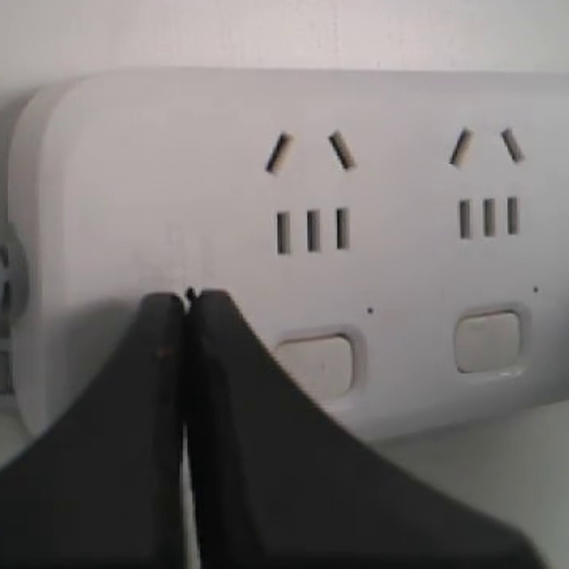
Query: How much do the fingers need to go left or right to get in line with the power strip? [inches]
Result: 2.1 inches right
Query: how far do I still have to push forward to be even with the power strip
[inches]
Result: 1.5 inches
